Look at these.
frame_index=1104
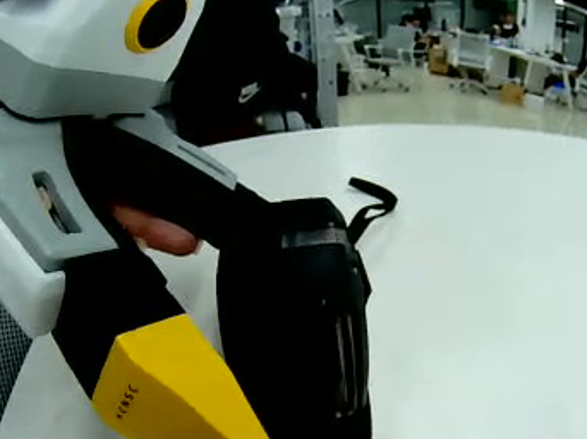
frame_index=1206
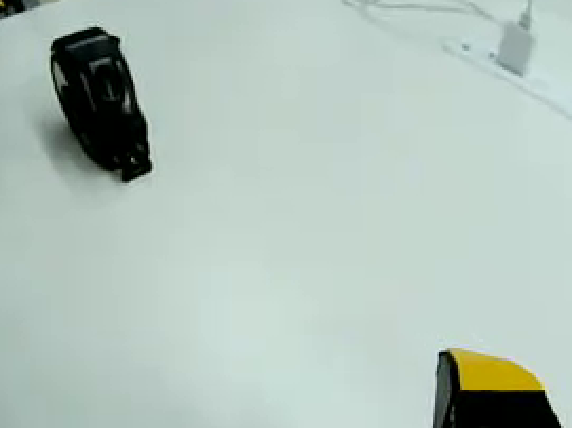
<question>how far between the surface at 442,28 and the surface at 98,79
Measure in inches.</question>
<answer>Around 15.7 inches.</answer>
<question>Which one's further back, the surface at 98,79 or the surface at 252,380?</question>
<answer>The surface at 98,79.</answer>
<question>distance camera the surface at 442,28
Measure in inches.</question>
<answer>Around 18.7 inches.</answer>
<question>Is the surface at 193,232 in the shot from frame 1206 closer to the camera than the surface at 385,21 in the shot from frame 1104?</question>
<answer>Yes.</answer>
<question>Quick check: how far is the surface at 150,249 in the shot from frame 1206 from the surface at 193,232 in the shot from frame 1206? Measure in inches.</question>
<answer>Around 1.0 inches.</answer>
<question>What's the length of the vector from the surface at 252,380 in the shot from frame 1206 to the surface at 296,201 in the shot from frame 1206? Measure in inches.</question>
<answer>Around 4.7 inches.</answer>
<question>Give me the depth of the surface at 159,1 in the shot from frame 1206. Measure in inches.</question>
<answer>Around 20.7 inches.</answer>
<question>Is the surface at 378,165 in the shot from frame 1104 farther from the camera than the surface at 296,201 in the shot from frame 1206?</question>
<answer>Yes.</answer>
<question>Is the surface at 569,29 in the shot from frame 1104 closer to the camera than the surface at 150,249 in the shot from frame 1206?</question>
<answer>No.</answer>
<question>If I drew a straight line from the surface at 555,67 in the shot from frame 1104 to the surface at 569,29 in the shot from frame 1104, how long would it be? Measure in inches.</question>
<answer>Around 47.5 inches.</answer>
